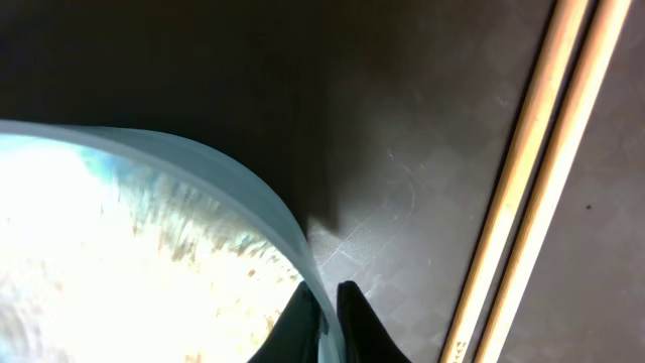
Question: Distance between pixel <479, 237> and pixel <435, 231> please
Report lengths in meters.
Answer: 0.017 m

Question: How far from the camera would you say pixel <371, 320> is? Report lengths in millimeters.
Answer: 68 mm

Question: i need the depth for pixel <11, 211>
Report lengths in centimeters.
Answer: 9.4 cm

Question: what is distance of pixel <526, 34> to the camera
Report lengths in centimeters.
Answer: 8.9 cm

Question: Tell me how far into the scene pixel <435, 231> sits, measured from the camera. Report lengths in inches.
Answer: 4.5 in

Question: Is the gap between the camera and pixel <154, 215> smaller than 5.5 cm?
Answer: No

